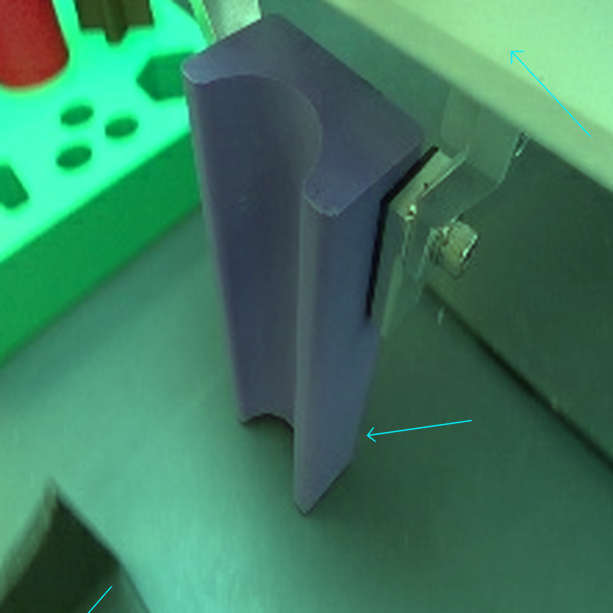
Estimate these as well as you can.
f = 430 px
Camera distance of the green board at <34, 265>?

Roughly 0.234 m

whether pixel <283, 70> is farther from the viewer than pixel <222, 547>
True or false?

False

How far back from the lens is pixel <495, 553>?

Roughly 0.211 m

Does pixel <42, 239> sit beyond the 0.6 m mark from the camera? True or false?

False

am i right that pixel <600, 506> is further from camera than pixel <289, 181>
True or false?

True

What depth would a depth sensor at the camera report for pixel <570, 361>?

Roughly 0.236 m

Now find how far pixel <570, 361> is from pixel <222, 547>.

Roughly 0.197 m

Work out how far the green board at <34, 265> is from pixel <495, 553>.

Roughly 0.266 m

